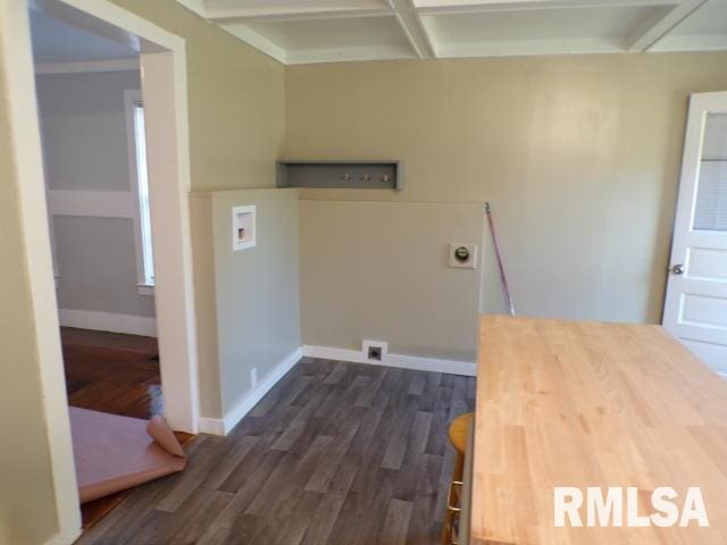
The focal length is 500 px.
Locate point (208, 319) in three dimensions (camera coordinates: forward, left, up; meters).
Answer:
(2.71, 0.83, -0.25)

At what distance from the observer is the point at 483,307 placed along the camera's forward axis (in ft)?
11.9

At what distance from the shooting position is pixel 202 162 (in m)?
2.71

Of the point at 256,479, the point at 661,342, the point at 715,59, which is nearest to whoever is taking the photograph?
the point at 661,342

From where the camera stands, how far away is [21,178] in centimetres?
165

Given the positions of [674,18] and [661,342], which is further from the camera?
[674,18]

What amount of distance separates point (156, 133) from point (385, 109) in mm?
1674

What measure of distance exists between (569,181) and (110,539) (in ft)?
10.6

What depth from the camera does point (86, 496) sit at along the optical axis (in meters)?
2.20

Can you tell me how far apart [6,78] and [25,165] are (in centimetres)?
27

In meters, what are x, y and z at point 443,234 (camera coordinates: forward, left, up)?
(3.54, -0.56, 0.27)

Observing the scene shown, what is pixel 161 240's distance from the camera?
2578mm

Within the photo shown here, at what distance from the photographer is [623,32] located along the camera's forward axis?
3.02 m

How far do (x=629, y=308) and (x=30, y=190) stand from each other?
3450 millimetres

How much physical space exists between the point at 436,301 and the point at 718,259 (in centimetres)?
179

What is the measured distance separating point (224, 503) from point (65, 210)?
3.35 metres

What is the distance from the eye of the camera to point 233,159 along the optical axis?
9.97 feet

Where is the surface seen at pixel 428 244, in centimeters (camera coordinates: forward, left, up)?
(358, -46, 20)

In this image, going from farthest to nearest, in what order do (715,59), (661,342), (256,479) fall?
(715,59)
(256,479)
(661,342)

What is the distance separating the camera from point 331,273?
3826 millimetres

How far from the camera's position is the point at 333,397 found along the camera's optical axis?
3.30 meters

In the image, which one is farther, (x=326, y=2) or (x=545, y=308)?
(x=545, y=308)

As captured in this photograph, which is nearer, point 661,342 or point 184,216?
point 661,342
